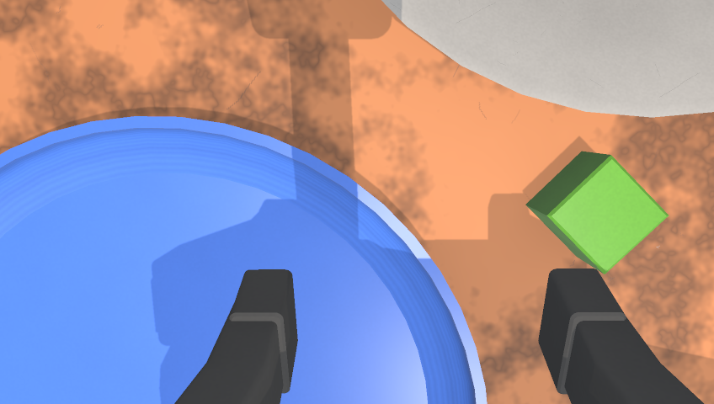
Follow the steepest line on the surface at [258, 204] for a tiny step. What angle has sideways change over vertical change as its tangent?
About 90 deg.
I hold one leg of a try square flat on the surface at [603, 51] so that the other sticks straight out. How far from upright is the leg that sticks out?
About 29 deg.
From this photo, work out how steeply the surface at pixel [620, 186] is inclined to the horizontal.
About 0 deg.
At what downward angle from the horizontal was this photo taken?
About 82 deg.
